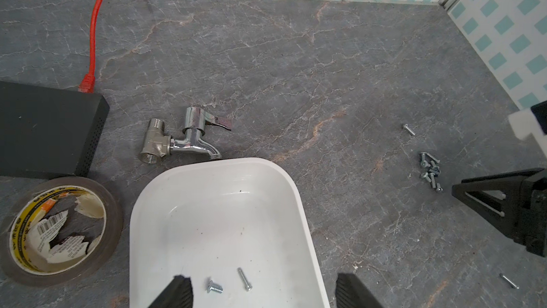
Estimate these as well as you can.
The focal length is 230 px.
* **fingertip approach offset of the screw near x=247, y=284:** 11 cm
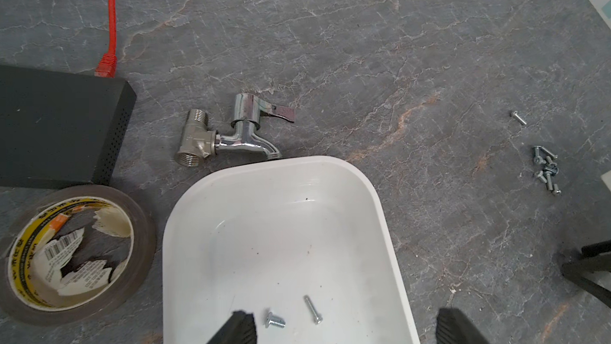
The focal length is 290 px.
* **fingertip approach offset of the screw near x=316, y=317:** 11 cm
